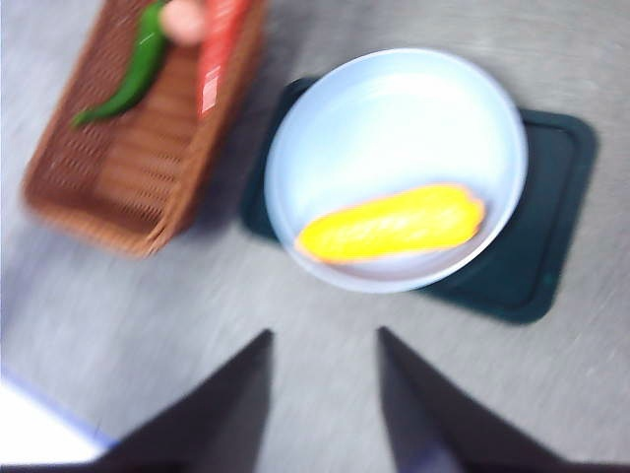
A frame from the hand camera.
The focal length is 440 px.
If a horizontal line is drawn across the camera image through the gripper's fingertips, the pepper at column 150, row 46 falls above it.
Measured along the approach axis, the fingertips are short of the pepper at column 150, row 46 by 386 millimetres.
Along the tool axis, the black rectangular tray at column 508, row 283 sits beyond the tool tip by 182 millimetres.
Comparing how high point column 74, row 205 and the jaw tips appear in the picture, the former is higher.
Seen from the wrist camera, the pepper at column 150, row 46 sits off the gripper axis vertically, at 86 millimetres up.
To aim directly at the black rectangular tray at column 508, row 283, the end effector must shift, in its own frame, down.
